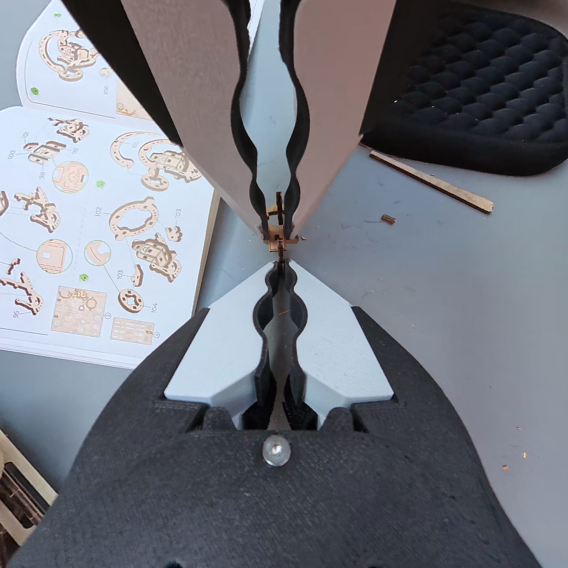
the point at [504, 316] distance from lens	16.1 cm
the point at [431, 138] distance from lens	16.2 cm
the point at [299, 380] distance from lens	7.1 cm
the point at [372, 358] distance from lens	7.4 cm
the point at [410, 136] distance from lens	16.3 cm
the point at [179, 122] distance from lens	7.6 cm
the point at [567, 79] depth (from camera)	17.5 cm
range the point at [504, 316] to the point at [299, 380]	17.0 cm
